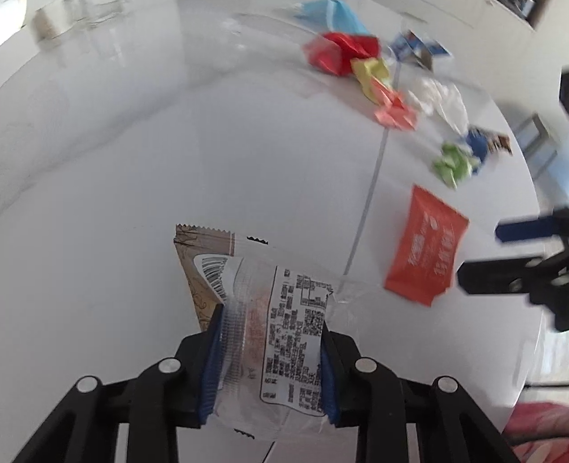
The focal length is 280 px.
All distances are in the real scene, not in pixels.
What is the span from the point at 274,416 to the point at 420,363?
0.123m

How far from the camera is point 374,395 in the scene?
62 mm

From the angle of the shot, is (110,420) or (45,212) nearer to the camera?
(110,420)

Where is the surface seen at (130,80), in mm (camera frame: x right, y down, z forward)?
(-175, -182, 250)

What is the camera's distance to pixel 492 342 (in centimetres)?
16.8

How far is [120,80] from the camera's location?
0.819ft

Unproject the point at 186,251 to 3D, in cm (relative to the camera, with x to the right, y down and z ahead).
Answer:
(-4.5, 0.9, 12.0)

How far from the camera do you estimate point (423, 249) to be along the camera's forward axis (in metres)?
0.175

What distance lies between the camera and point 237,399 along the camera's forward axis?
8.8cm

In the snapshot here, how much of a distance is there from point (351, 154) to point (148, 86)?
0.224 m

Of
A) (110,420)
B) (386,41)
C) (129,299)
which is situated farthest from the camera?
(386,41)

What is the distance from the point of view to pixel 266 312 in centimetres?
9.9

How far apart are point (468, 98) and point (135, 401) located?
49.9 centimetres

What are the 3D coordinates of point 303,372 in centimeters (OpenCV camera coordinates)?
(0.8, 5.1, 9.1)

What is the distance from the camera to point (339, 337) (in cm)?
9.5

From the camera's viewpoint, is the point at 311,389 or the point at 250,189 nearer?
the point at 311,389

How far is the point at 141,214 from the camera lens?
0.180 metres

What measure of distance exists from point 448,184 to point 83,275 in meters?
0.317

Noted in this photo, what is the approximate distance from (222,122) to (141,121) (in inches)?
3.10

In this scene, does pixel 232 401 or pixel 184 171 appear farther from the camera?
pixel 184 171

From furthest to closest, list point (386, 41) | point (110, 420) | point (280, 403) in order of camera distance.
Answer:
1. point (386, 41)
2. point (280, 403)
3. point (110, 420)

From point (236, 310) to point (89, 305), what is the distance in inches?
4.83

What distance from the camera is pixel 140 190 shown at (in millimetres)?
188
